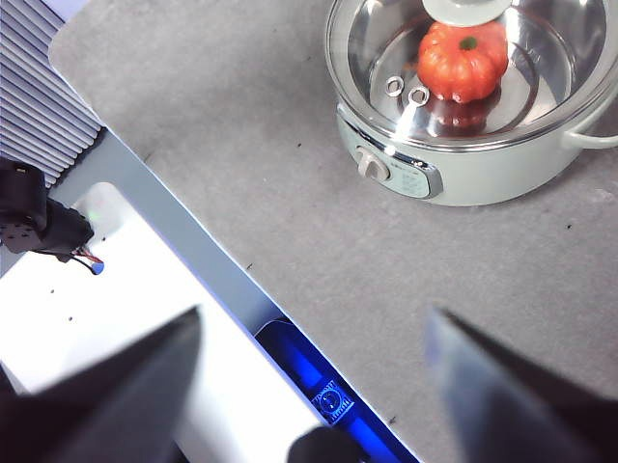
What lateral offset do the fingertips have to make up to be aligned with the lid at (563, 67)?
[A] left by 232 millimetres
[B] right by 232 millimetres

[B] right by 232 millimetres

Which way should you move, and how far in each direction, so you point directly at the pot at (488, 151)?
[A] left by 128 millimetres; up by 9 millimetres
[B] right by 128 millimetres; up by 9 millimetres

[B] right by 128 millimetres; up by 9 millimetres

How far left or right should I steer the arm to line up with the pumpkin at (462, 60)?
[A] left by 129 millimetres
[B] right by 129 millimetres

[B] right by 129 millimetres

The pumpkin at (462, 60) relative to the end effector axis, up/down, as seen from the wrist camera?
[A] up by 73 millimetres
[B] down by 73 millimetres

[A] up by 73 millimetres

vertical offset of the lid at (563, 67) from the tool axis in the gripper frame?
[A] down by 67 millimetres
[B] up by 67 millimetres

[B] up by 67 millimetres

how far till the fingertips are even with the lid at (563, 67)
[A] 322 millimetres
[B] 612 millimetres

[A] 322 millimetres

